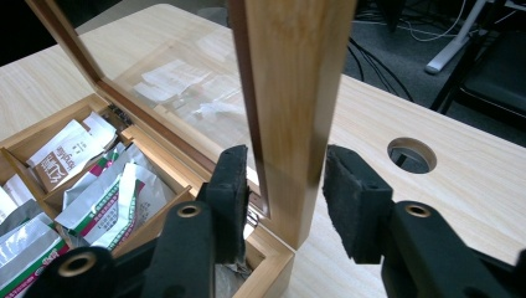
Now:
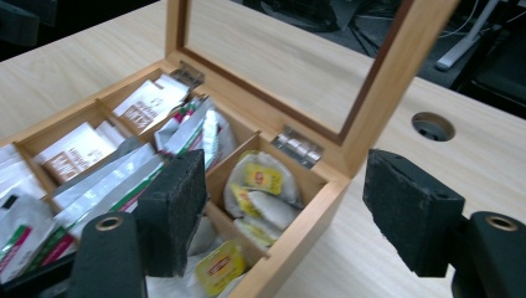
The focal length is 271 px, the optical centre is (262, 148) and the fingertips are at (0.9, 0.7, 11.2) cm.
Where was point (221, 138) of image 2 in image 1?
[144, 196]
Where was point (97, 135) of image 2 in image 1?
[5, 192]
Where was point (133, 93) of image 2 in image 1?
[55, 136]
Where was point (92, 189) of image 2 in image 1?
out of view
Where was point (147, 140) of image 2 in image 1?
[46, 206]
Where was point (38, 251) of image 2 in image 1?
out of view
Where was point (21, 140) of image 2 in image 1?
out of view
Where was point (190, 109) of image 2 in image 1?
[112, 159]
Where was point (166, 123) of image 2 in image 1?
[80, 179]
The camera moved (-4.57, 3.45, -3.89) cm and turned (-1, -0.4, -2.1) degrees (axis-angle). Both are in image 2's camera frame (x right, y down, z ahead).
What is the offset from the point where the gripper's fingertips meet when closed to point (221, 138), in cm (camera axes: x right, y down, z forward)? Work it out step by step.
Same point in image 1: (144, 196)
Lens distortion: small
Corrected for the turn = (144, 196) rotated by (1, 0.4, 2.1) degrees = (145, 187)
Parallax in x = 145 − 221 = -76 px
Pixels from centre = 145 − 262 = -117 px
Depth = (focal length × move right − pixels from centre × move ahead) / parallax = (271 × (-4.57) − (-117) × (-3.89)) / (-76) = (-1238.47 − 455.13) / (-76) = -1693.6 / (-76) = 22.3 cm
Right of the camera = (x − centre x) × depth / focal length = (221 − 262) × 22.3 / 271 = -3.4 cm
Down from the camera = (y − centre y) × depth / focal length = (138 − 148) × 22.3 / 271 = -0.8 cm
Offset = (right, down, depth) − fingertips = (-3.4, -0.8, 22.3) − (0.9, 0.7, 11.2) = (-4.3, -1.5, 11.1) cm
Is that point where the fingertips would close? no
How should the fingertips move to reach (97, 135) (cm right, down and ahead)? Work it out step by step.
Same point in image 1: (5, 192)
Lens distortion: small
Corrected for the turn = (5, 192) rotated by (1, 0.4, 2.1) degrees = (8, 178)
Parallax in x = 8 − 97 = -89 px
Pixels from centre = 8 − 262 = -254 px
Depth = (focal length × move right − pixels from centre × move ahead) / parallax = (271 × (-4.57) − (-254) × (-3.89)) / (-89) = (-1238.47 − 988.06) / (-89) = -2226.53 / (-89) = 25.0 cm
Right of the camera = (x − centre x) × depth / focal length = (97 − 262) × 25.0 / 271 = -15.2 cm
Down from the camera = (y − centre y) × depth / focal length = (135 − 148) × 25.0 / 271 = -1.2 cm
Offset = (right, down, depth) − fingertips = (-15.2, -1.2, 25.0) − (0.9, 0.7, 11.2) = (-16.1, -1.9, 13.8) cm
Is that point where the fingertips would close? no
